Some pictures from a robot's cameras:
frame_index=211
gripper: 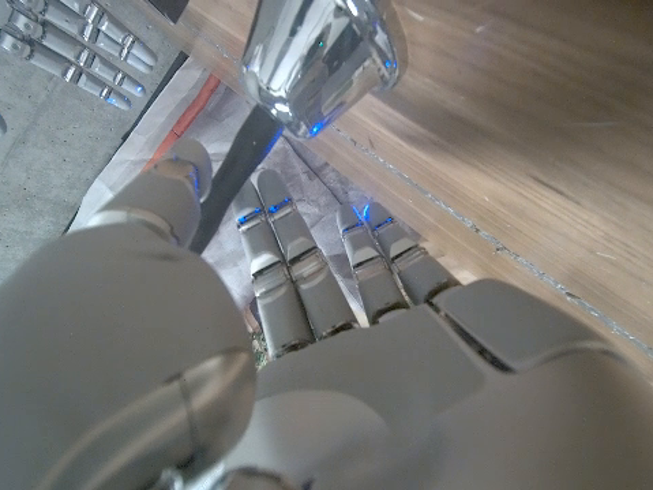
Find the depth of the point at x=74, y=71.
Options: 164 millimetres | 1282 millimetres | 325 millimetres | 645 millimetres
325 millimetres
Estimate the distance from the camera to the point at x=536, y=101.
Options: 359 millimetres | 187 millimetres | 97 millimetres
97 millimetres
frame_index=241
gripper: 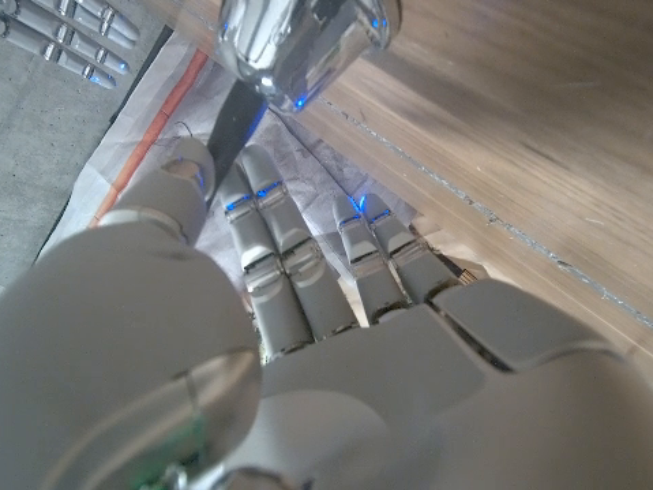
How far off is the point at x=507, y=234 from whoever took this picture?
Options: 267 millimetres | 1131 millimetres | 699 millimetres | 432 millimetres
267 millimetres
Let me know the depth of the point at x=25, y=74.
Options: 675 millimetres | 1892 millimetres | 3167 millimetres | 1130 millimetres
675 millimetres
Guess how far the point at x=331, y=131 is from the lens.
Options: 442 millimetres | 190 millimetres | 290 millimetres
442 millimetres
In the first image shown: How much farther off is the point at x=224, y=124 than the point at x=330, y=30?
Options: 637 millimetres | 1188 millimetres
637 millimetres
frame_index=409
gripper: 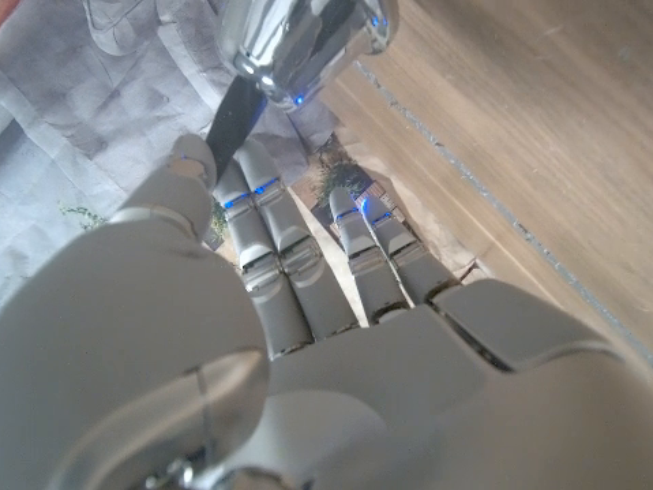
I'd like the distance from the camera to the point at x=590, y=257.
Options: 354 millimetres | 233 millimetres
233 millimetres
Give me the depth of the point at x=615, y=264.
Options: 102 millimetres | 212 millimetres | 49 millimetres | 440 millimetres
212 millimetres
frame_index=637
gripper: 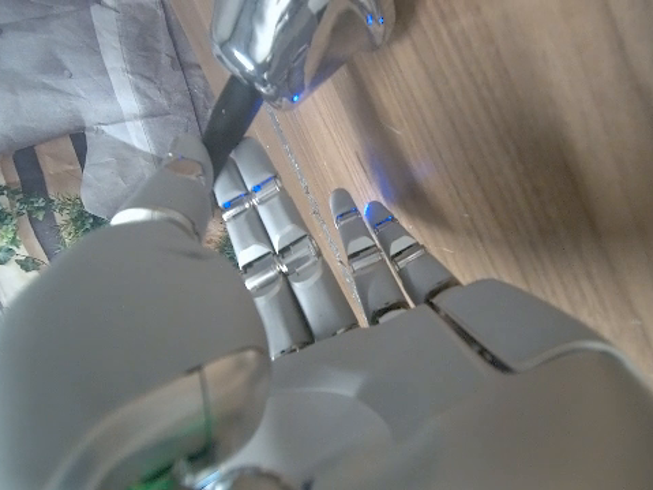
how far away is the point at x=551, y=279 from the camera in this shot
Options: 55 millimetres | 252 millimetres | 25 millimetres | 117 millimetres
117 millimetres
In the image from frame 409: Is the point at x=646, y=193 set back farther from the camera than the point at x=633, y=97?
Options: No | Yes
Yes
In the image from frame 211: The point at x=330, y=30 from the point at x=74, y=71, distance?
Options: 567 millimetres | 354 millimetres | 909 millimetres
354 millimetres
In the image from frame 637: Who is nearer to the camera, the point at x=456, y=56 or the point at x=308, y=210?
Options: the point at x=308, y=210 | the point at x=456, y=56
the point at x=456, y=56
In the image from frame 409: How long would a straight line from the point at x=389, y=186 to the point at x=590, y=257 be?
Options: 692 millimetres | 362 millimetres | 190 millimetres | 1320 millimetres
362 millimetres
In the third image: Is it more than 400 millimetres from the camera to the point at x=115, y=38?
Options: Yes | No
Yes
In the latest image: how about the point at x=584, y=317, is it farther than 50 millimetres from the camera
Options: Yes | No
Yes
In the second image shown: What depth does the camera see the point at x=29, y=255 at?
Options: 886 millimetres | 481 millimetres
886 millimetres
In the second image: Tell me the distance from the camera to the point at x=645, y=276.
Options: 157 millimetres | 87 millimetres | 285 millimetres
157 millimetres
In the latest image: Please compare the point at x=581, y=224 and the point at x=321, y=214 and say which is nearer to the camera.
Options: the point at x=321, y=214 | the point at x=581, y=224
the point at x=581, y=224
